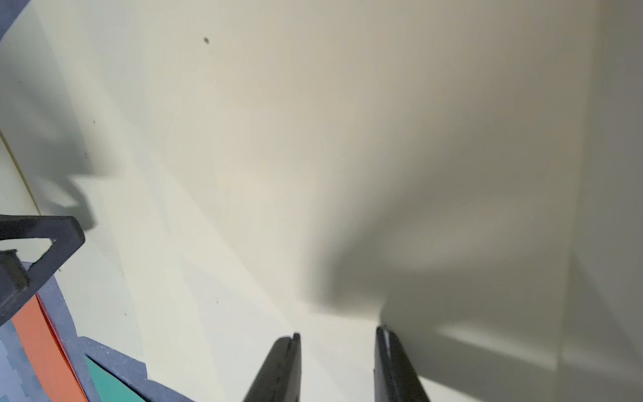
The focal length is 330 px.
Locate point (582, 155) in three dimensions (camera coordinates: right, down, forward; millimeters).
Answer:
(48, -8, 58)

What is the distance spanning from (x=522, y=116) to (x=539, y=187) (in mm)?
14

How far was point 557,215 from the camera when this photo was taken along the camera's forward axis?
64 millimetres

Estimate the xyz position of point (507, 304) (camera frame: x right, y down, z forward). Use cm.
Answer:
(4.3, 2.2, 7.6)

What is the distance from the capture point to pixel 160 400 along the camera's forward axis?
23.1 cm

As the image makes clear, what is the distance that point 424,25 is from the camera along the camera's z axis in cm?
6.4

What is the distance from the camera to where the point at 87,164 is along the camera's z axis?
16.8 centimetres

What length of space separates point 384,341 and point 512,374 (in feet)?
0.104

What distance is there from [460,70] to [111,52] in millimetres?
126

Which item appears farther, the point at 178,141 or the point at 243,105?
the point at 178,141

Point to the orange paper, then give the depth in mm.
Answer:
[57, 365], 379 mm

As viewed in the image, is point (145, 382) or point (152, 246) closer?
point (152, 246)

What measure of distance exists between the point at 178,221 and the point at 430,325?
0.336ft

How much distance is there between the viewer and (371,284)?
0.314 feet

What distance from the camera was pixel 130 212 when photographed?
0.520 ft

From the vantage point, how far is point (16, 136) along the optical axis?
21.4cm

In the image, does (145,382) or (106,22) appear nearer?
(106,22)

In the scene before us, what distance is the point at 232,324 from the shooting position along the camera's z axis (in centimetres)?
14.4
